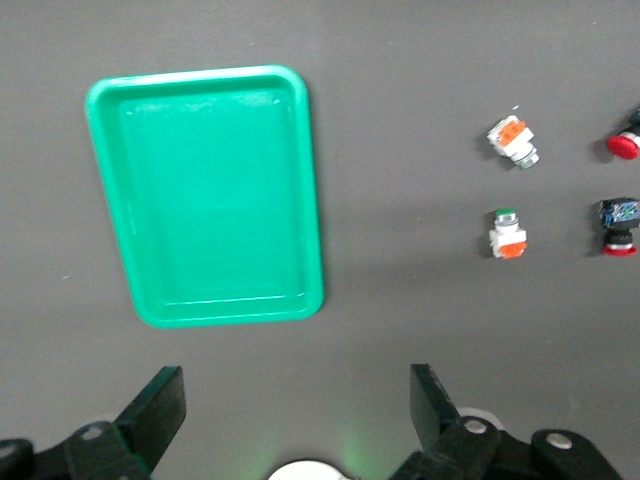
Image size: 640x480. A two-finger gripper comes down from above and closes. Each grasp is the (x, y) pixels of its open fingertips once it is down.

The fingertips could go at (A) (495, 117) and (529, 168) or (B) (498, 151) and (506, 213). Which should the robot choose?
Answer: A

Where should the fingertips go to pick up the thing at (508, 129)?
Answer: [[493, 160], [530, 127]]

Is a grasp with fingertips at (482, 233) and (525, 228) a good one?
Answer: Yes

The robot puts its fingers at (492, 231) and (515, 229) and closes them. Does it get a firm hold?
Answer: No

